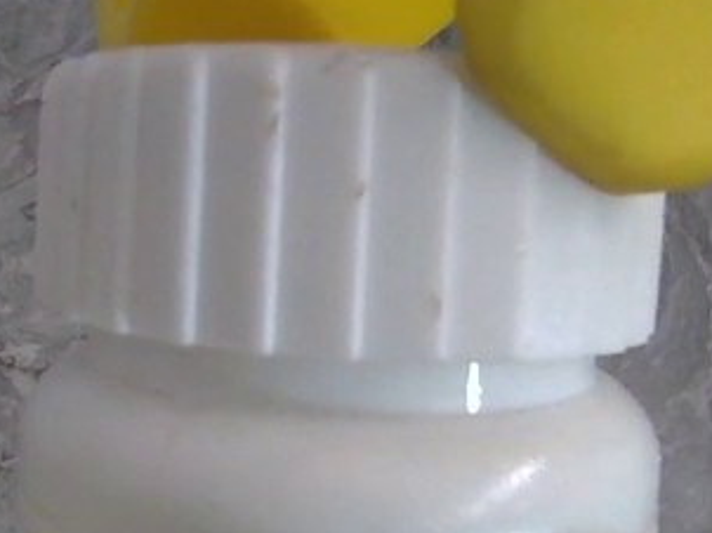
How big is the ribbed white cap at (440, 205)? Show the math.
Real size ≈ 3.7 cm
Edges: (39, 195), (664, 212)
Size in pixels = √((664 − 39)² + (212 − 195)²) = 625 px
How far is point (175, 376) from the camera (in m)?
0.05
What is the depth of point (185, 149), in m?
0.05
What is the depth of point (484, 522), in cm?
4.6
